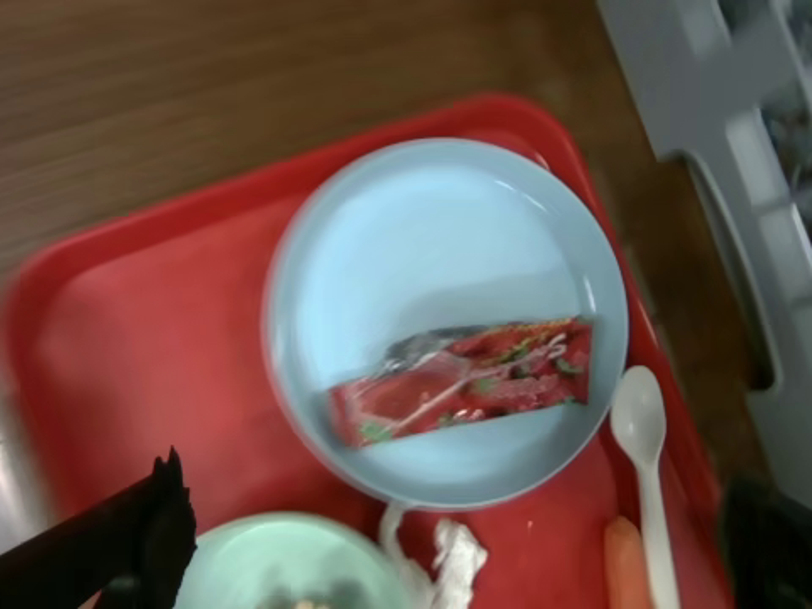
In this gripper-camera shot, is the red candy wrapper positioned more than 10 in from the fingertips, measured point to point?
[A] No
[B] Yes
A
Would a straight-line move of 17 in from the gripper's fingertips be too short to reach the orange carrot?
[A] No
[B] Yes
A
